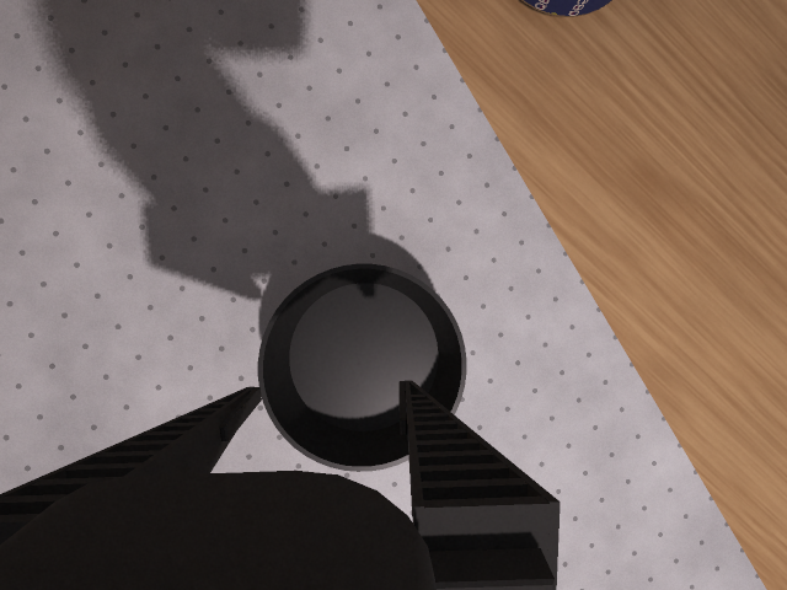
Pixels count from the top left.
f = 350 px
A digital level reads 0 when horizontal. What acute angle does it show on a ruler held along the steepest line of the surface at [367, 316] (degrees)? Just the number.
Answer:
0
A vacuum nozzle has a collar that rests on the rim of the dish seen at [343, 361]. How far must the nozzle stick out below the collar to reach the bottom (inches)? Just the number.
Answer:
1.0
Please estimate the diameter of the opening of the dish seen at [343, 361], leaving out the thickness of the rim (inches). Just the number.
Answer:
3.5
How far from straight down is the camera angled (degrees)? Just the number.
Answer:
4
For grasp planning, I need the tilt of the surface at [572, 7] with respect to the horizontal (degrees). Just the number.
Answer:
90
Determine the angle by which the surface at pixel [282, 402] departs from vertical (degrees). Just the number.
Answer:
12
